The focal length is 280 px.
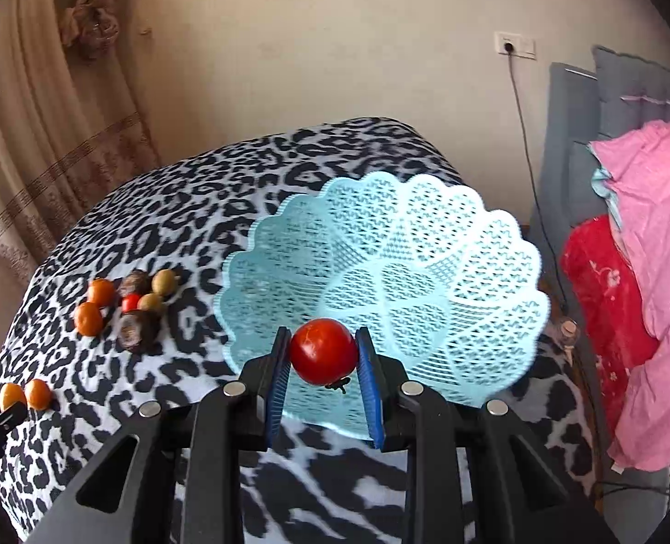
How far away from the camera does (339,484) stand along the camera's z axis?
131mm

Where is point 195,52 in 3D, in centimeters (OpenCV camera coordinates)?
(-51.1, -82.9, 72.4)

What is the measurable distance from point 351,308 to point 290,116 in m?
0.946

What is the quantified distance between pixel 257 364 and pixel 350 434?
2.26 inches

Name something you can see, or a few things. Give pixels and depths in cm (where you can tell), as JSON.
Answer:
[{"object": "cable", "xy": [509, 47]}, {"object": "light blue lattice basket", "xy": [416, 259], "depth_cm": 23.9}, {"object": "red tomato", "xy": [323, 351], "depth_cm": 10.4}]

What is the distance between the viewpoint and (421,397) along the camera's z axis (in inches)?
2.87

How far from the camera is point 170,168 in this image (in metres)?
0.510

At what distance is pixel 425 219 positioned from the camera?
0.238 m

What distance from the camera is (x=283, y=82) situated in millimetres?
833

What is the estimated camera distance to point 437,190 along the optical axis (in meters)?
0.227

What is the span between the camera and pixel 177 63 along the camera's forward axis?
0.746m

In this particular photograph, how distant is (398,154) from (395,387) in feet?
1.200

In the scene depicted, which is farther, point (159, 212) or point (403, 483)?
point (159, 212)

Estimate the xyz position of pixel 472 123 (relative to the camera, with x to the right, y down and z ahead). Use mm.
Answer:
(527, -555, 870)

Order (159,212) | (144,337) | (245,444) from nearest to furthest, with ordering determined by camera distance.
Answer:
(245,444) → (144,337) → (159,212)

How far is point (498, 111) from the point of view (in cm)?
81.5

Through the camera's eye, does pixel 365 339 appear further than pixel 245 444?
Yes

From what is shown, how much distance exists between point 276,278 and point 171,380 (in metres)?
0.127
